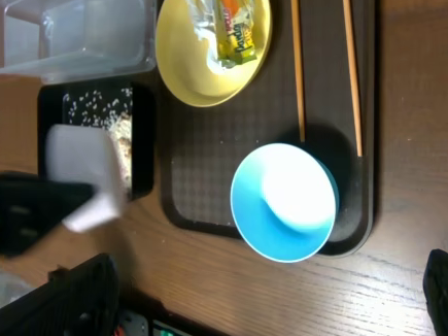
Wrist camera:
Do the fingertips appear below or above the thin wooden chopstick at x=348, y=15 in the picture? Below
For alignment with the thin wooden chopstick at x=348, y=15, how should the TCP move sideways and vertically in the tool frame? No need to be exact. Right by 3 inches, up by 2 inches
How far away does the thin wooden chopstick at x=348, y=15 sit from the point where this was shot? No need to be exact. 13 inches
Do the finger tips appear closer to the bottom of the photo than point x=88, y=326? No
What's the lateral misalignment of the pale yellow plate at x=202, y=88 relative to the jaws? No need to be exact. Left by 3 inches
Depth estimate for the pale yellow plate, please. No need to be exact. 17 inches
